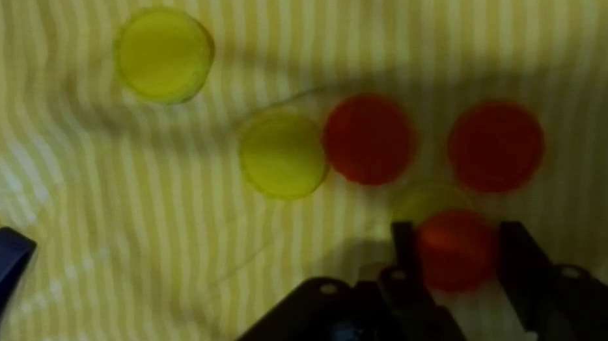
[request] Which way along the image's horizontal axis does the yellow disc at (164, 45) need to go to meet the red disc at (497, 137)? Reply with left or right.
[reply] Right
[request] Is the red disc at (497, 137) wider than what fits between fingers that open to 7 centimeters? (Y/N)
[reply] N
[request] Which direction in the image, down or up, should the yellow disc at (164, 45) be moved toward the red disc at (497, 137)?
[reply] Down
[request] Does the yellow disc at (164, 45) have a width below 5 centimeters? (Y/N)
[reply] Y
